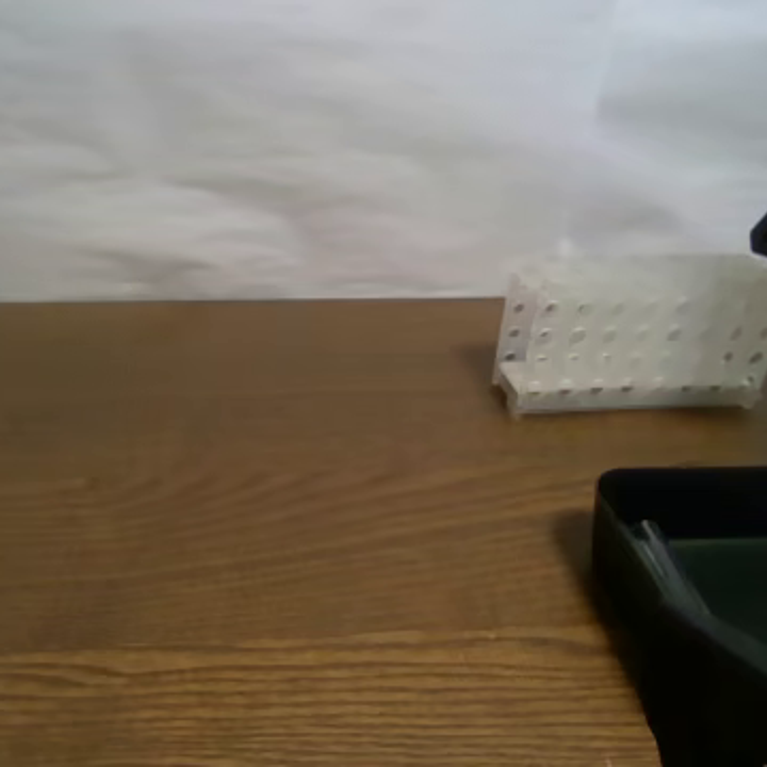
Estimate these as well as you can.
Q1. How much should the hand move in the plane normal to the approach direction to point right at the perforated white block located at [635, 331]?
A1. 8.3 inches to the right, then 3.7 inches down

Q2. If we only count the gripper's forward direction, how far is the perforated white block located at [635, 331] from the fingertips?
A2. 14.0 inches

